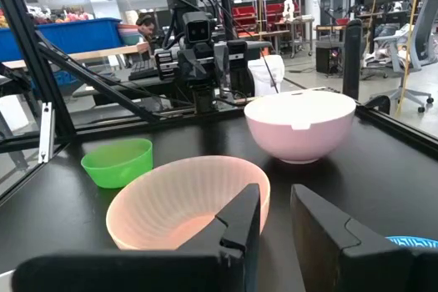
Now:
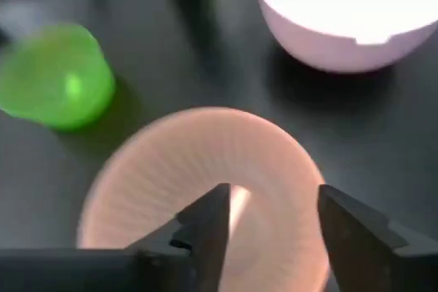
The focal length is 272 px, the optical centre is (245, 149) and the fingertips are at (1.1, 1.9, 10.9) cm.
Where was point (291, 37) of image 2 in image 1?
[263, 135]
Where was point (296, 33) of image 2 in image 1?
[263, 129]
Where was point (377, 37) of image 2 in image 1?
[304, 125]
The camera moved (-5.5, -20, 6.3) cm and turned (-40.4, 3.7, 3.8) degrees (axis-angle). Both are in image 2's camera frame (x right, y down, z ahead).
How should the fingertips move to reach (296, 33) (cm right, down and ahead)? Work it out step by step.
Same point in image 1: (263, 129)
Lens distortion: small
Without the rotation = (263, 129) rotated by (40.4, -3.7, -3.8) degrees = (238, -120)
Shift in y = -120 - 33 = -153 px
Pixels from centre = -120 - 149 = -269 px
Depth = (focal length * move down - pixels from centre * move ahead) / shift = (272 * (-20) - (-269) * 6.3) / (-153) = (-5440 - (-1694.7)) / (-153) = -3745.3 / (-153) = 24.5 cm
Right of the camera = (x - centre x) * depth / focal length = (296 - 245) * 24.5 / 272 = 4.6 cm
Down from the camera = (y - centre y) * depth / focal length = (33 - 149) * 24.5 / 272 = -10.4 cm
Offset = (right, down, depth) - fingertips = (4.6, -10.4, 24.5) - (1.1, 1.9, 10.9) = (3.5, -12.3, 13.6) cm
If I closed now, would that point be between the fingertips? no
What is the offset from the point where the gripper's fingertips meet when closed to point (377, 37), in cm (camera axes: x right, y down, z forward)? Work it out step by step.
Same point in image 1: (304, 125)
Lens distortion: small
Without the rotation = (304, 125) rotated by (40.4, -3.7, -3.8) degrees = (295, -131)
Shift in y = -131 - 37 = -168 px
Pixels from centre = -131 - 149 = -280 px
Depth = (focal length * move down - pixels from centre * move ahead) / shift = (272 * (-20) - (-280) * 6.3) / (-168) = (-5440 - (-1764)) / (-168) = -3676 / (-168) = 21.9 cm
Right of the camera: about 10.8 cm
Down from the camera: about -9.2 cm
Offset = (right, down, depth) - fingertips = (10.8, -9.2, 21.9) - (1.1, 1.9, 10.9) = (9.7, -11.1, 11.0) cm
If I closed now, would that point be between the fingertips? no
